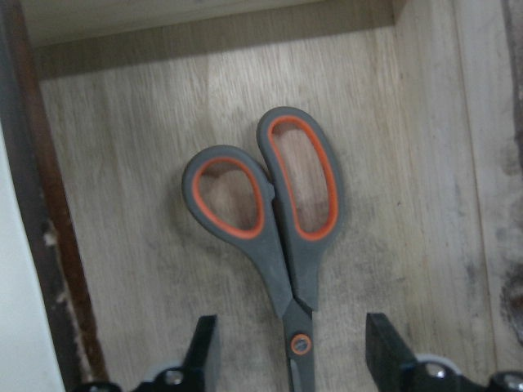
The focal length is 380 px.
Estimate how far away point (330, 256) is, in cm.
20.5
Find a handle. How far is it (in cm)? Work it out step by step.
Position in the image: (306, 247)
Edges: (278, 212), (341, 197)
Size in the image = sqrt((341 - 278)^2 + (212 - 197)^2) = 65 px
True size ≈ 3.4 cm
Depth = focal length * true size / size in the image = 380 * 3.4 / 65 = 19.9 cm
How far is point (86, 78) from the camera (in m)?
0.187
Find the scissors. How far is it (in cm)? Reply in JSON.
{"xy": [286, 256], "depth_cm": 19.6}
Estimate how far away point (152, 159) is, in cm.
19.4
